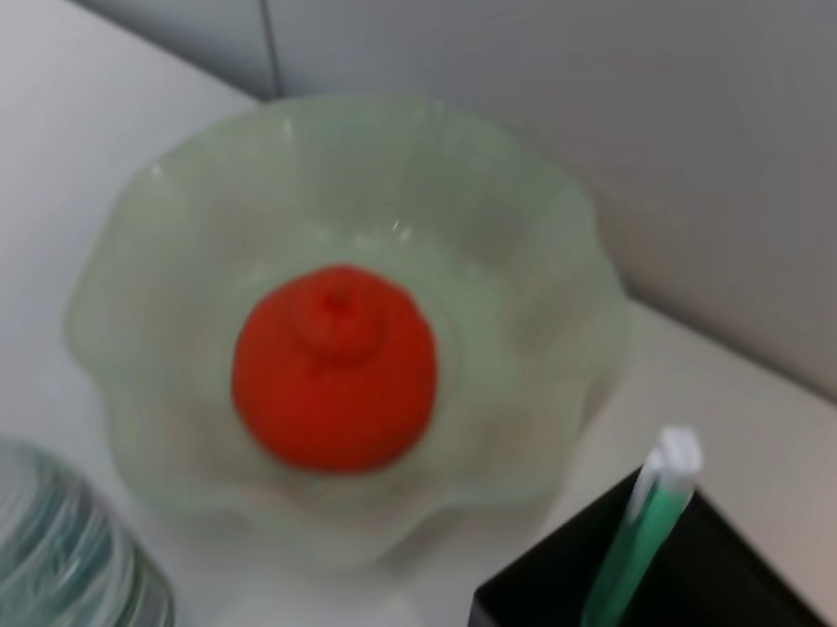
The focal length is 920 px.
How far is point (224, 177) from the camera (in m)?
0.408
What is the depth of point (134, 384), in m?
0.356
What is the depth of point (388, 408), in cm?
34.6
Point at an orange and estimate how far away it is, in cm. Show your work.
Location: (334, 370)
Opposite edges: (334, 267), (334, 472)
Apparent size = 472 − 267 = 205 px
Actual size ≈ 7.9 cm
Distance from the camera = focal length × actual size / apparent size = 920 × 7.9 / 205 = 35.5 cm
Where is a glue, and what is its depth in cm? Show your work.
Location: (639, 541)
Opposite edges: (618, 529), (659, 549)
Apparent size = √((659 − 618)² + (549 − 529)²) = 46 px
Actual size ≈ 1.3 cm
Distance from the camera = focal length × actual size / apparent size = 920 × 1.3 / 46 = 26.0 cm
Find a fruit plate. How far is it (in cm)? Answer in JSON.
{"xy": [533, 227], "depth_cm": 40.1}
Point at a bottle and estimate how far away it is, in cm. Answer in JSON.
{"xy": [29, 579], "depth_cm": 23.1}
